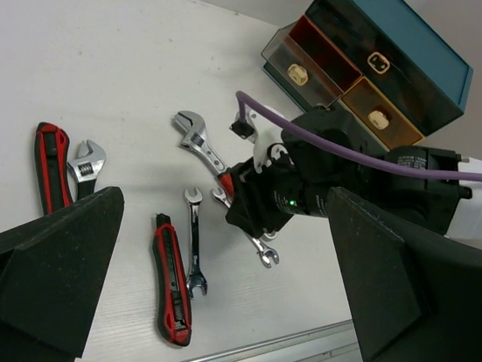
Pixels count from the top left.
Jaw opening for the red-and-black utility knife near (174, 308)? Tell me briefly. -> 3.3 cm wide.
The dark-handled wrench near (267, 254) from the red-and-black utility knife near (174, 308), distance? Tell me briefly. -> That's roughly 16.9 cm.
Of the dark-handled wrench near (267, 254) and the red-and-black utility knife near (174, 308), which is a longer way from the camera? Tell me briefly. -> the dark-handled wrench
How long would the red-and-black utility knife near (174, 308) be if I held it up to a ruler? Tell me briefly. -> I'd guess 15.2 cm.
